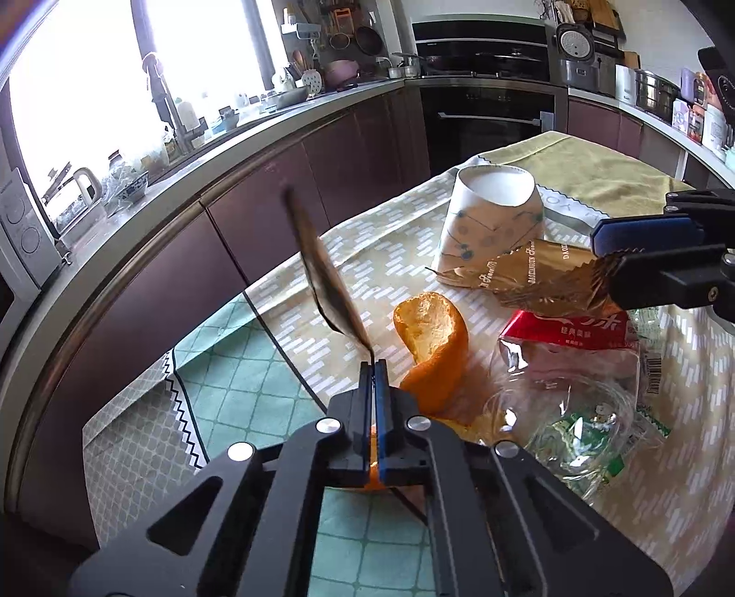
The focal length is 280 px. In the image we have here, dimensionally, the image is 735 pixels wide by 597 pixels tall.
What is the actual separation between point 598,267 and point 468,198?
0.099 meters

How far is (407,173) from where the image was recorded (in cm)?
147.2

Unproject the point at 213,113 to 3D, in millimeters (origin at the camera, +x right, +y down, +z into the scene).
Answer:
(-637, -740, 836)

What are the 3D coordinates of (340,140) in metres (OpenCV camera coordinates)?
(-0.098, -0.500, 0.809)

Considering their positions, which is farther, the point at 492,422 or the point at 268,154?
the point at 268,154

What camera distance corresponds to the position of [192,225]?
0.419 meters

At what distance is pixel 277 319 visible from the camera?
0.686ft

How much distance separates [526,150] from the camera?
0.382 metres

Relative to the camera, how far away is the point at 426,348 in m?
0.140

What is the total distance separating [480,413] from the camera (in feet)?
0.441

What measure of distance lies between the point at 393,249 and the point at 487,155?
25.4cm

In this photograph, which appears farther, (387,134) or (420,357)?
(387,134)

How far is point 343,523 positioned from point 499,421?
3.74 inches

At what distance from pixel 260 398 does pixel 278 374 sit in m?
0.020

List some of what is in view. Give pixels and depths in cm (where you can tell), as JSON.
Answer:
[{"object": "red label", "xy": [565, 331], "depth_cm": 11.4}, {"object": "dented paper cup", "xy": [494, 215], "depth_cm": 14.9}, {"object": "upright gold wrapper", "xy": [321, 275]}, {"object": "tablecloth", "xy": [367, 248], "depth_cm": 24.6}, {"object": "clear plastic bag", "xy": [573, 404]}]

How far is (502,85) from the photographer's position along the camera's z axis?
1.061 meters

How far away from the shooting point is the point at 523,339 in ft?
0.406
